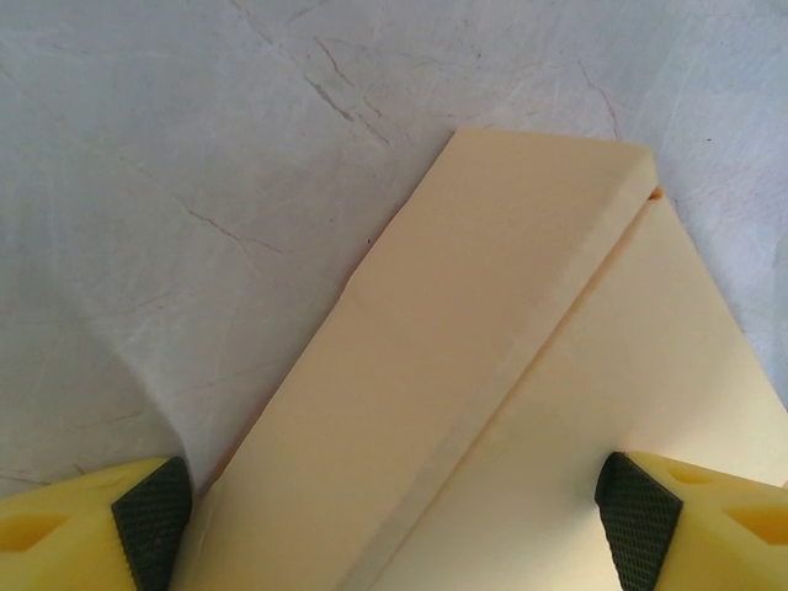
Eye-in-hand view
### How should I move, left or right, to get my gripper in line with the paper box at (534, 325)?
That's right.

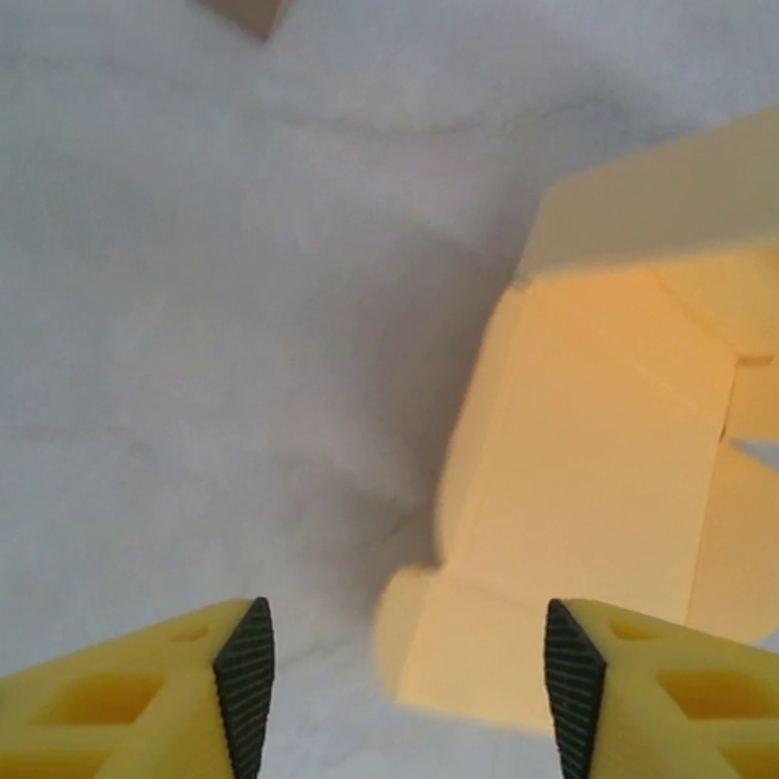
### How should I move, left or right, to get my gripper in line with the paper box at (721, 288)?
That's right.

